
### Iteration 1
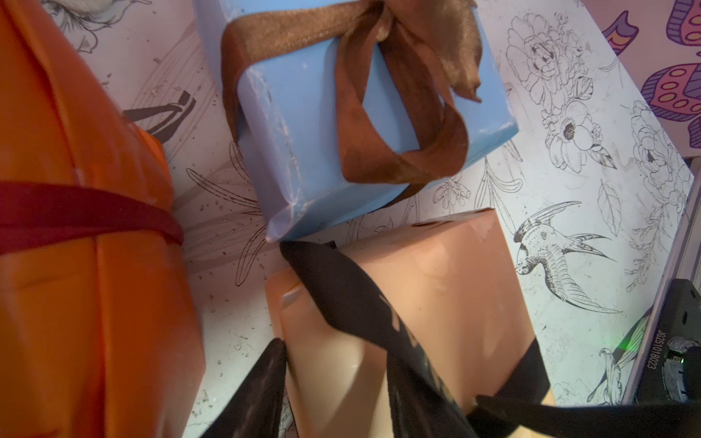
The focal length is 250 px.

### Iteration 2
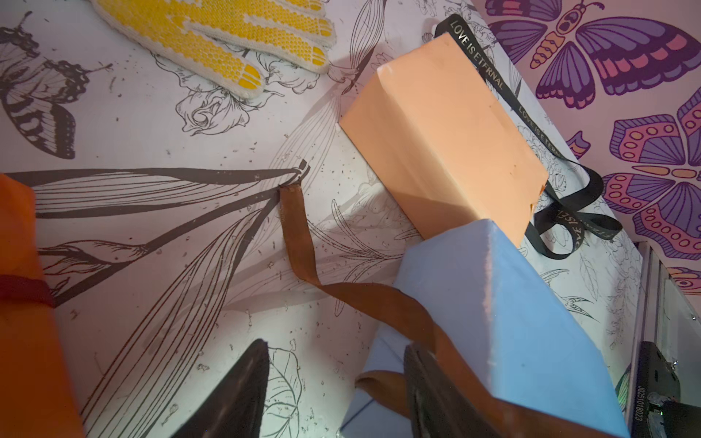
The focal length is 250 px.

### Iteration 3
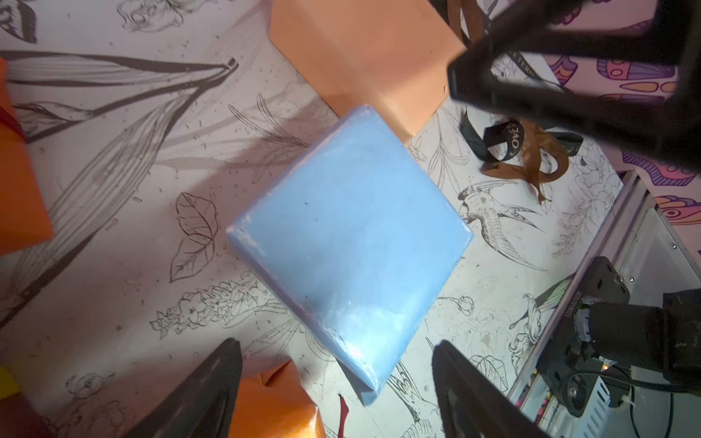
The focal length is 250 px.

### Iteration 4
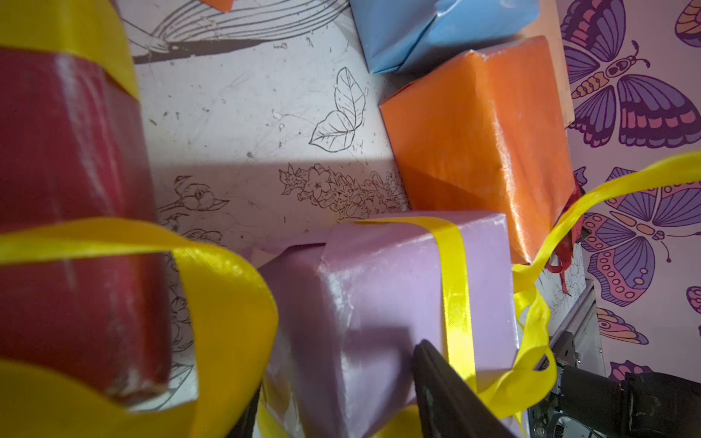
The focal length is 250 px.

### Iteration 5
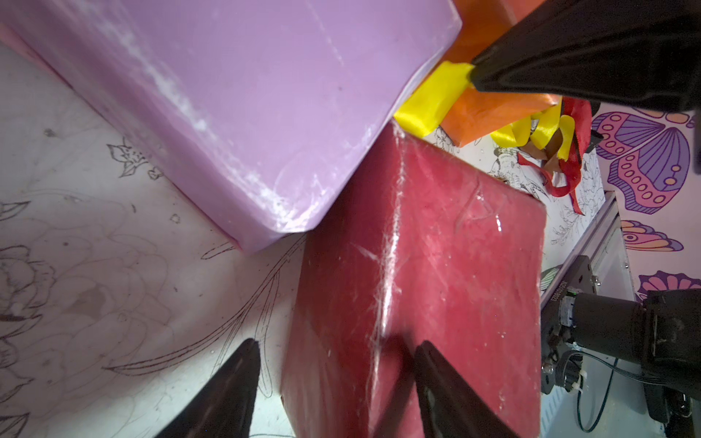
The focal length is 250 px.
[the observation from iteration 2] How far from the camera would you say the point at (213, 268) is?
15.5 cm
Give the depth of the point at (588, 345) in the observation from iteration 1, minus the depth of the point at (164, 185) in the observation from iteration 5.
11.4 cm
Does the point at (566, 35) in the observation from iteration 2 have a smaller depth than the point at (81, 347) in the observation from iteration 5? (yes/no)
No
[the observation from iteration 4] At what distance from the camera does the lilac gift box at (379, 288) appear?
8.5 cm
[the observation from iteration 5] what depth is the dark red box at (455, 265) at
10.7 cm
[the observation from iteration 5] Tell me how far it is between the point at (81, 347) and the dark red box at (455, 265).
16.2 cm
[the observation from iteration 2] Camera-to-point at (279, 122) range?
20.4 cm
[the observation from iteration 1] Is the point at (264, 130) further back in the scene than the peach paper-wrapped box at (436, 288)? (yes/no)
No
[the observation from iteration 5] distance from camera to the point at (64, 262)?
10.1 cm
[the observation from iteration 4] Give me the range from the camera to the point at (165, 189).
11.7 cm
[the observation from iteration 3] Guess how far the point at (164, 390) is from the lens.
17.5 cm
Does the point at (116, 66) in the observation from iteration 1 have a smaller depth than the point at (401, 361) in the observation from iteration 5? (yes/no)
No
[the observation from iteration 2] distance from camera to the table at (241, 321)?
15.4 cm
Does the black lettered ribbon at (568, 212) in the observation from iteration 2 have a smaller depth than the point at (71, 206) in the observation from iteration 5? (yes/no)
No
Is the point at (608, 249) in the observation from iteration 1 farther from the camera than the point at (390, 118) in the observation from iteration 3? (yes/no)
Yes
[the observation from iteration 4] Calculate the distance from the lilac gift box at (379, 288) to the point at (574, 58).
70.8 cm
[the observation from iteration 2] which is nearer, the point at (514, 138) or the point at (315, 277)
The point at (315, 277)
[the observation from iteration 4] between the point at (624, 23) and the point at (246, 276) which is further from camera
The point at (624, 23)
